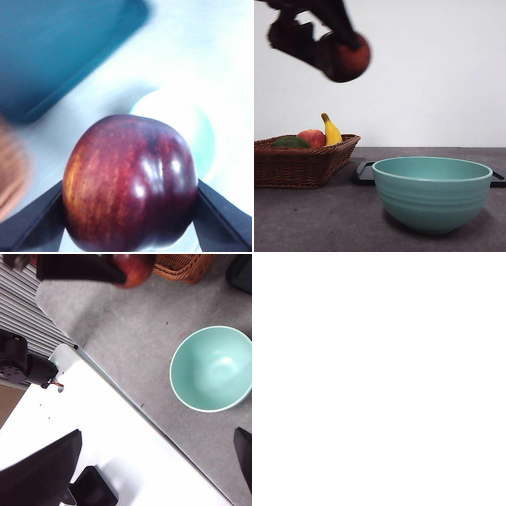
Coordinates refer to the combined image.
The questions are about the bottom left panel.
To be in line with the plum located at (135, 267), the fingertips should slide 2.1 centimeters to the left.
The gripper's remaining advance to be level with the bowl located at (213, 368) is 24.3 centimeters.
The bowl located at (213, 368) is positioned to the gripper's right.
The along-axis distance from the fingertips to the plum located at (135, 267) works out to 12.4 centimeters.
